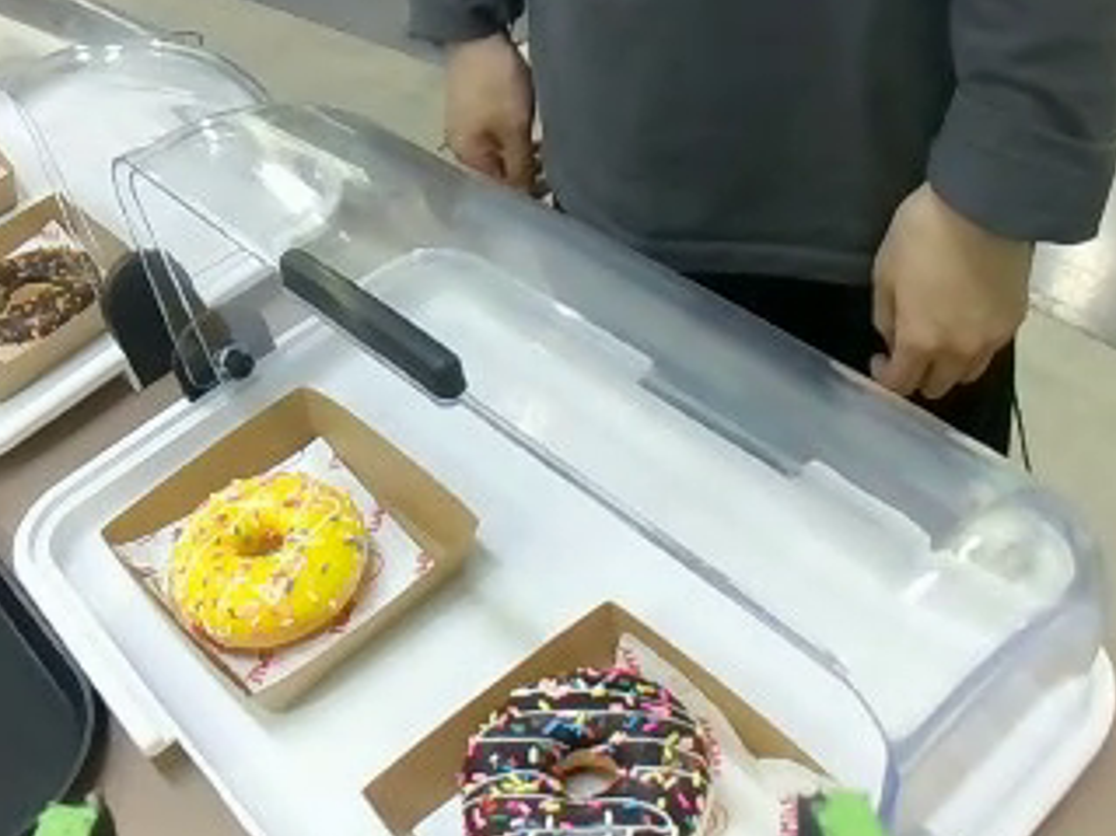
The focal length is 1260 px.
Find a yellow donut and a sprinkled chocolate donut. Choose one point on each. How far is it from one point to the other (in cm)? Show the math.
Yellow donut: pixel (271, 557), depth: about 55.4 cm
Sprinkled chocolate donut: pixel (620, 725), depth: about 45.1 cm
Difference in the image plane: about 14.8 cm
Depth difference = 55.4 - 45.1 = 10.3 cm
Total distance = sqrt(difference in the image plane^2 + depth difference^2) = sqrt(14.8^2 + 10.3^2) = 18.0 cm
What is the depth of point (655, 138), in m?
0.69
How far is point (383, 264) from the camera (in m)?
0.49
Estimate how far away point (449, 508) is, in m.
0.56
